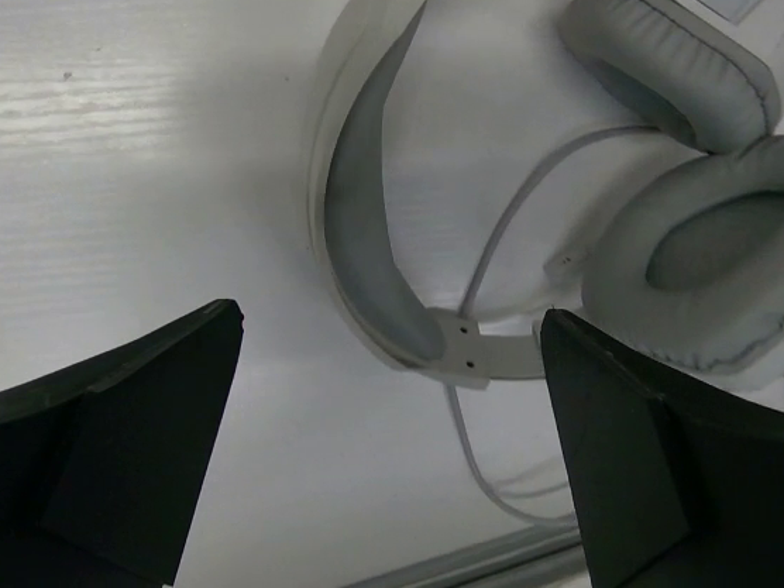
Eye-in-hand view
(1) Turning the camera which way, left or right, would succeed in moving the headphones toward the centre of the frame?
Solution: Right.
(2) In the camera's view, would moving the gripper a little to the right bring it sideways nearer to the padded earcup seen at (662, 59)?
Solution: Yes.
